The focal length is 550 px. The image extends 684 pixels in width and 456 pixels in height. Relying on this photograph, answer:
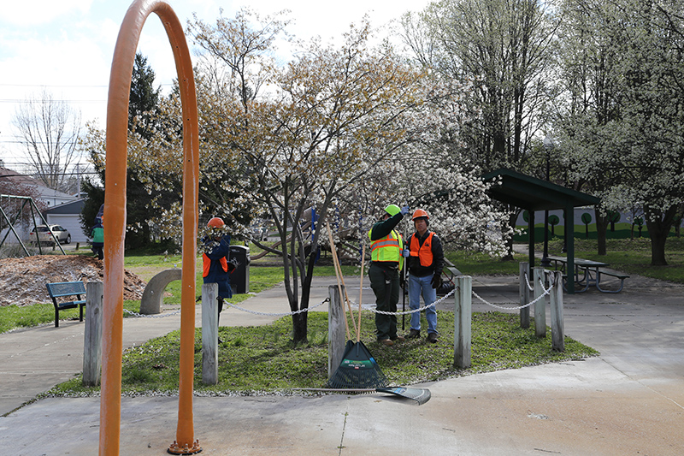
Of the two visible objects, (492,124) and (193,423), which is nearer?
(193,423)

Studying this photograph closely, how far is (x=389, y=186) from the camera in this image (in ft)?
37.8

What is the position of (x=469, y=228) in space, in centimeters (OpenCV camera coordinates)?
(387, 3, 1677)

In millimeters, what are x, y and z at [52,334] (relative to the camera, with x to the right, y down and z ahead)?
(-4809, 1776, 9211)

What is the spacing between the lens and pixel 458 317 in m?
6.87

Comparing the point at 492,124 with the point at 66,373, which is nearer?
the point at 66,373

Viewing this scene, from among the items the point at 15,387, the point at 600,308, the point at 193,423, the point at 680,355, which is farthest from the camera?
the point at 600,308

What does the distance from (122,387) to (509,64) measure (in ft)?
72.4

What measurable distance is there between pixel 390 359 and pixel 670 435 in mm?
3389

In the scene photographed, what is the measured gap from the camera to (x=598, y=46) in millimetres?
21422

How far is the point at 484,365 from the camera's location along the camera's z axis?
273 inches

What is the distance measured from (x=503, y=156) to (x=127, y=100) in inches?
897

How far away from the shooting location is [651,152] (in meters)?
17.3

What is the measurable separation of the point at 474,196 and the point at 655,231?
1095 cm

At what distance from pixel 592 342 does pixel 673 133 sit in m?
11.1

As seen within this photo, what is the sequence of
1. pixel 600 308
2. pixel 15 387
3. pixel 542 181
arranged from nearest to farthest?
1. pixel 15 387
2. pixel 600 308
3. pixel 542 181

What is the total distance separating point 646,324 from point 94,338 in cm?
909

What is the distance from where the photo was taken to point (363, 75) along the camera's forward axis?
7500 mm

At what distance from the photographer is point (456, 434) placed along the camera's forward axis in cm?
455

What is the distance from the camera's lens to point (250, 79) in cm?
1061

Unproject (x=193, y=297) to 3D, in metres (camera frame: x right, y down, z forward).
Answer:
(-1.11, 0.52, 4.13)

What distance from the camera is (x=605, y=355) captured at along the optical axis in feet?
24.6

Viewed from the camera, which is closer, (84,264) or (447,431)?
(447,431)
